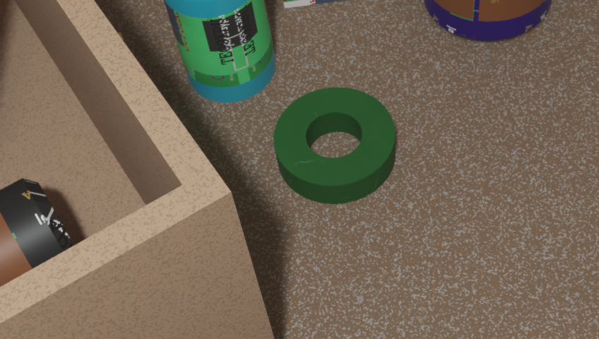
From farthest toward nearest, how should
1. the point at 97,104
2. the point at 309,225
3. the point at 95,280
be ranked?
the point at 309,225 → the point at 97,104 → the point at 95,280

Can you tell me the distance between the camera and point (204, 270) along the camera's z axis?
1.239 feet

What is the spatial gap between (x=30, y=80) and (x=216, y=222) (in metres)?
0.304

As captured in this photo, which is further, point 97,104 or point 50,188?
point 50,188

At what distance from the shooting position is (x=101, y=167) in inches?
22.49

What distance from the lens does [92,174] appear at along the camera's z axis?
0.569 meters

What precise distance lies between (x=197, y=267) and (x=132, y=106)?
0.067m

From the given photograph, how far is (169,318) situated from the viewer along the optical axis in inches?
15.29

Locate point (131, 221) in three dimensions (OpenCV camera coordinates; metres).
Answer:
(-0.061, 0.019, 0.347)

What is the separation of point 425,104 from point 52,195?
0.742ft

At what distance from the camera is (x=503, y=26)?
0.582m

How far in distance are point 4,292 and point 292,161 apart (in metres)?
0.232

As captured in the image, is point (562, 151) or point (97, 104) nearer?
point (97, 104)

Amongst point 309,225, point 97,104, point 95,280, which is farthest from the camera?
point 309,225

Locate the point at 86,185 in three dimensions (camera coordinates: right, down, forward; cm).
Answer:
(-12.5, 0.9, 56.5)

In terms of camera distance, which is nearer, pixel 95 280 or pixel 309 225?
pixel 95 280

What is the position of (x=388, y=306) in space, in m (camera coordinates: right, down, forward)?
(0.046, 0.071, 0.505)

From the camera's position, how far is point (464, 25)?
1.927 feet

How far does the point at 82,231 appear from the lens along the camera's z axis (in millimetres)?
547

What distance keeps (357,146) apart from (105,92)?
0.537 ft

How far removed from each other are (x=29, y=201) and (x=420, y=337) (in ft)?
0.688

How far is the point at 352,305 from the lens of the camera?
0.507 m

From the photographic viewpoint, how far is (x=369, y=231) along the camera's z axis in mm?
532
